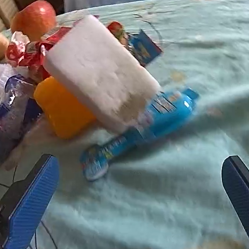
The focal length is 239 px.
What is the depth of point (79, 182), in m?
0.172
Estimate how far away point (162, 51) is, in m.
0.267
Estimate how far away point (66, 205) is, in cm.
15.9
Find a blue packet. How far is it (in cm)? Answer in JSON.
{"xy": [146, 125], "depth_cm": 17.1}
